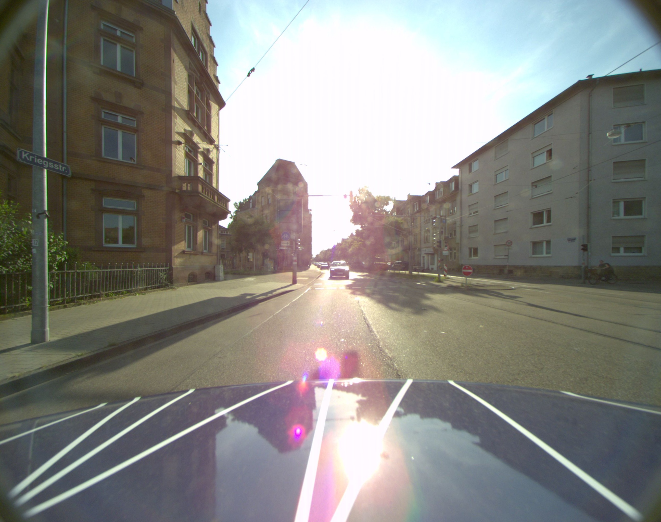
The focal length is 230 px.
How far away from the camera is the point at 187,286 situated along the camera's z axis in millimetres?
12305

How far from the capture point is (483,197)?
2896 cm

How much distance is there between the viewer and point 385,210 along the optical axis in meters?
31.9

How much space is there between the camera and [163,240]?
35.5ft

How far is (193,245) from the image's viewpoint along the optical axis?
13.3 m

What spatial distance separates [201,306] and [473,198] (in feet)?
112

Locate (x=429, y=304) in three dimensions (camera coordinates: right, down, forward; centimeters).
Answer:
(355, 148, 842)

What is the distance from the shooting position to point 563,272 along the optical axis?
1984 centimetres

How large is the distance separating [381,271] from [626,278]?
20.9 m

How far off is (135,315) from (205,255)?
28.1 feet

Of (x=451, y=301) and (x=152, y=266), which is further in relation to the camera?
(x=152, y=266)

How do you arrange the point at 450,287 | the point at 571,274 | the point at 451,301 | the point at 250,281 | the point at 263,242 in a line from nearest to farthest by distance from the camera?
the point at 451,301, the point at 450,287, the point at 250,281, the point at 571,274, the point at 263,242

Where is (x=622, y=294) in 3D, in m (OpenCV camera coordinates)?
(14.00, 1.47, 11.20)

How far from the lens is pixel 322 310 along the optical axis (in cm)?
789

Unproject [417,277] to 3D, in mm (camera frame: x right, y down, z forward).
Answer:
(7330, 1238, 19917)

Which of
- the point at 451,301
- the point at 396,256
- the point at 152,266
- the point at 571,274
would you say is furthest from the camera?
the point at 396,256

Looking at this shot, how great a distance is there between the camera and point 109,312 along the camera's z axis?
662cm

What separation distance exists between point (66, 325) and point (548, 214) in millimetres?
31082

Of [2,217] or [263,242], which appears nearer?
[2,217]

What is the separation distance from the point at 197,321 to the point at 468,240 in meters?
34.4

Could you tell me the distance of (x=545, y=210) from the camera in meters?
21.4

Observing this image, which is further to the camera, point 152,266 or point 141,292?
point 152,266

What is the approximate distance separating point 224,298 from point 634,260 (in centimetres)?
2880
